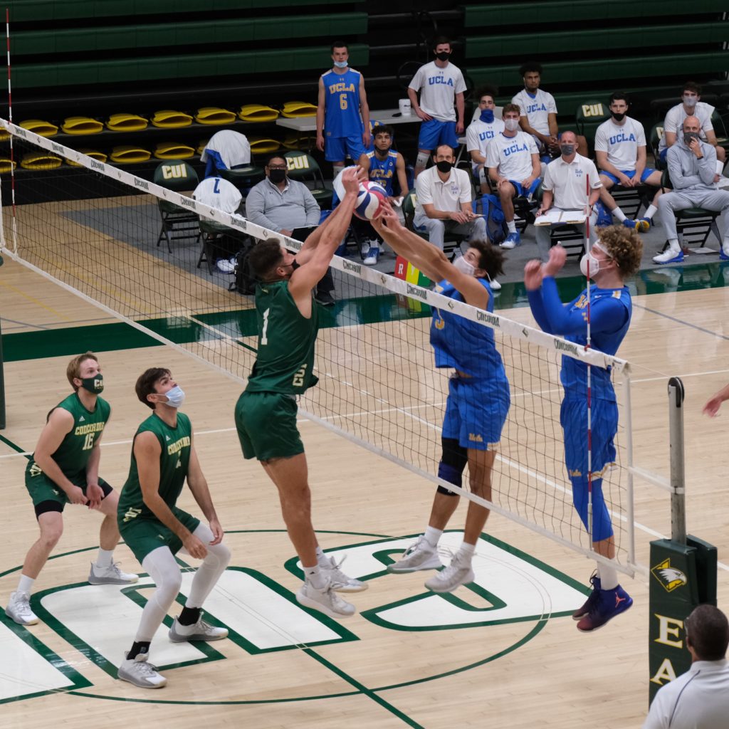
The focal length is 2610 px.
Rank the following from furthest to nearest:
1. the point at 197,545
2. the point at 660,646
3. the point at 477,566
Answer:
1. the point at 477,566
2. the point at 197,545
3. the point at 660,646

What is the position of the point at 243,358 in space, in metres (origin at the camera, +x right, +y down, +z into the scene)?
(-1.24, -0.06, 26.82)

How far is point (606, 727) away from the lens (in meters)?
14.3

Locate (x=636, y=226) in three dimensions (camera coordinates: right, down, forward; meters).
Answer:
(3.63, -1.84, 34.91)

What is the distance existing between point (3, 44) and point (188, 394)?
1502 cm

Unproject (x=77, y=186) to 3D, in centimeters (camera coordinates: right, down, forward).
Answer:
(-444, -276, 4044)

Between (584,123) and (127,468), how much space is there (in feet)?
70.4

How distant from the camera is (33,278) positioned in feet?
111

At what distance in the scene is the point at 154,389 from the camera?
51.2 ft

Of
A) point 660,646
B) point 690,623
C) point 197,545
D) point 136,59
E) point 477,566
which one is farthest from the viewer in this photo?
point 136,59

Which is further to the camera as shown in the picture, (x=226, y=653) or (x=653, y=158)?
(x=653, y=158)

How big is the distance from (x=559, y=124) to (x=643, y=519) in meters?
26.3

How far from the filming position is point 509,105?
36201mm

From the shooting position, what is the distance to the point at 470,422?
15.6 metres

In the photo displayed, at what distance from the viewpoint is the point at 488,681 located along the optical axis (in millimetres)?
15366

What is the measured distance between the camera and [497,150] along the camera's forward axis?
36083mm

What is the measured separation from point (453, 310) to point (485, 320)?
324 mm

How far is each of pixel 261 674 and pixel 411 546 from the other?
1.88 meters

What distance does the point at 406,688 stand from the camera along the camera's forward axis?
1523cm

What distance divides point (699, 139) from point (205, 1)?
9.52 meters

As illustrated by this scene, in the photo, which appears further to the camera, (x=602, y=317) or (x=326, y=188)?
(x=326, y=188)

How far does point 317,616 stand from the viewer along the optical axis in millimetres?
17174

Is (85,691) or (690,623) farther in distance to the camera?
(85,691)
